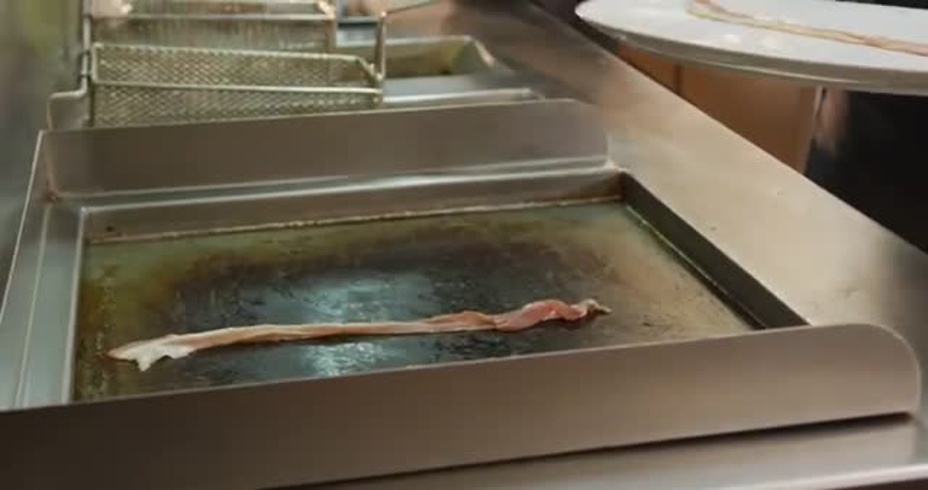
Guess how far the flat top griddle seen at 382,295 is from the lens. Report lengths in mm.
1329 millimeters

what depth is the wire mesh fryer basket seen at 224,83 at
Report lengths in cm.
164.9 centimeters

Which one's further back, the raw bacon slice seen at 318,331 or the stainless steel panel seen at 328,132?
the stainless steel panel

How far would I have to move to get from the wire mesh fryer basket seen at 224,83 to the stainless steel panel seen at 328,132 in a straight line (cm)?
17.6 centimeters

